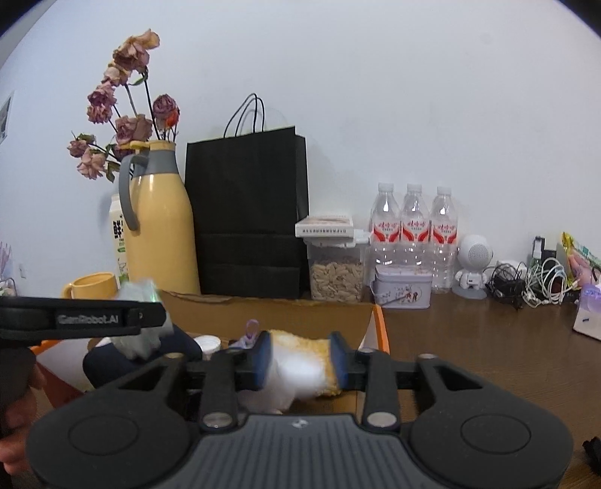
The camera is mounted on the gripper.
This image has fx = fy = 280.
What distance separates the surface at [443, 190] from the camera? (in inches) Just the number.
20.2
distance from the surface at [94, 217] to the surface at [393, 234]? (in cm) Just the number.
92.2
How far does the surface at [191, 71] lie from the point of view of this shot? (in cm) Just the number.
57.0
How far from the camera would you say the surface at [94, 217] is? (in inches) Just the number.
29.5
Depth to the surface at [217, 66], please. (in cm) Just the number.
55.7
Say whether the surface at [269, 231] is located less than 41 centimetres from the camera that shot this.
no
